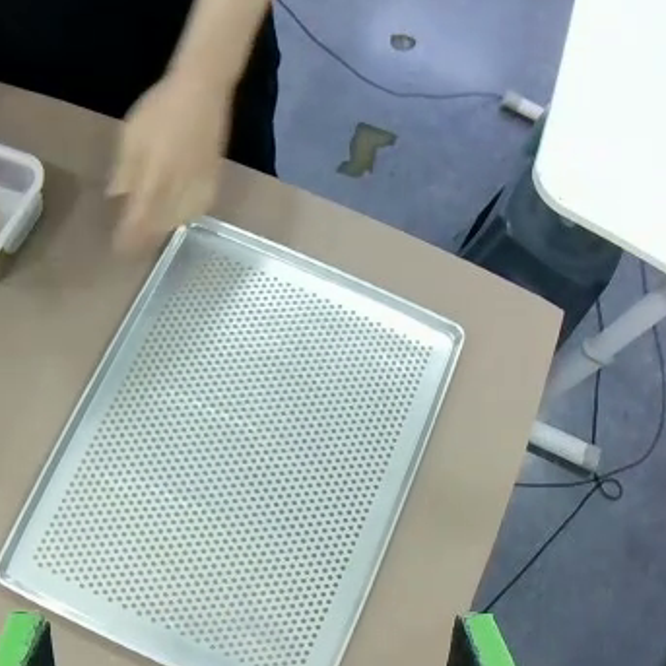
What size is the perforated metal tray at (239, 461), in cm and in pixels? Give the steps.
True span ≈ 40.7 cm
Edge pixels: (148, 657), (325, 264)
Span in the image = √((325 − 148)² + (657 − 264)²) = 431 px
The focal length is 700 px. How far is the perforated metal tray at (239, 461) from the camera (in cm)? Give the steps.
Distance = focal length × true span ÷ span in the image = 700 × 40.7 ÷ 431 = 66.1 cm
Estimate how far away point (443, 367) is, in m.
0.67
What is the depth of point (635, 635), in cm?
149.3
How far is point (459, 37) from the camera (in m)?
1.97
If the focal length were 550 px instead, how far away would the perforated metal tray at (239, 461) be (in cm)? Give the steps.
Distance = focal length × true span ÷ span in the image = 550 × 40.7 ÷ 431 = 51.9 cm
